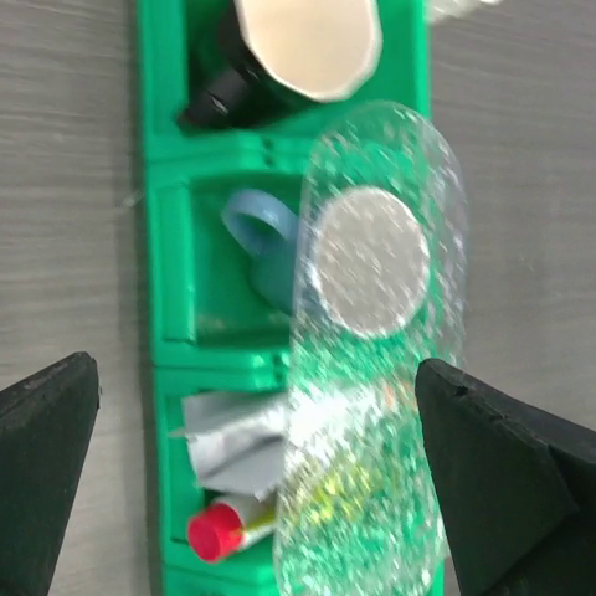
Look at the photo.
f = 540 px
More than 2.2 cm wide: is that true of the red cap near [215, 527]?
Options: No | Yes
Yes
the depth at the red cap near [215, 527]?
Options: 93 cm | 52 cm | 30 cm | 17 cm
30 cm
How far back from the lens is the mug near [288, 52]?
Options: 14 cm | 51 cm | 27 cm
27 cm
